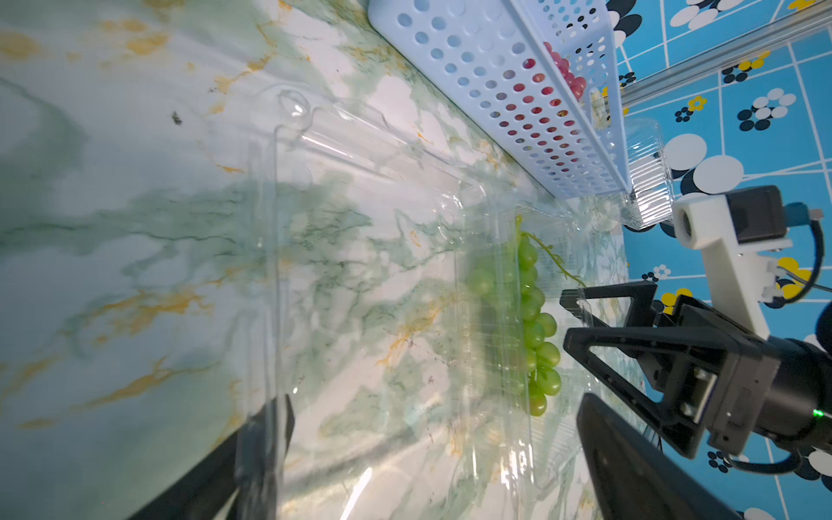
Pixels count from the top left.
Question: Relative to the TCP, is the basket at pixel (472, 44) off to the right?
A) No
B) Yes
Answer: B)

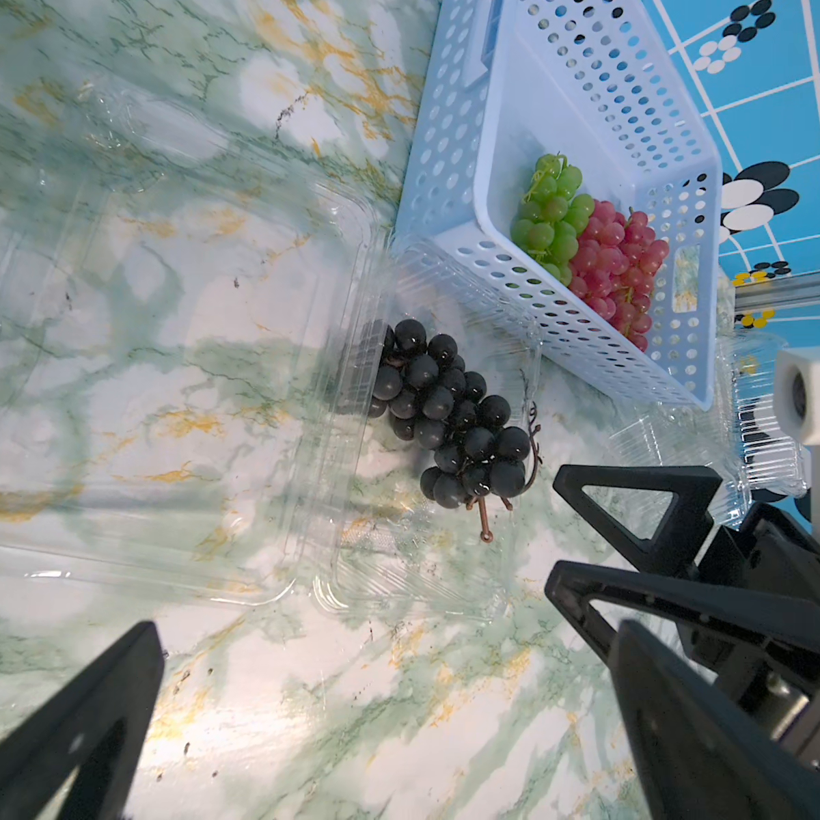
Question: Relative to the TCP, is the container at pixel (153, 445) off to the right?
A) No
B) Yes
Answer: A)

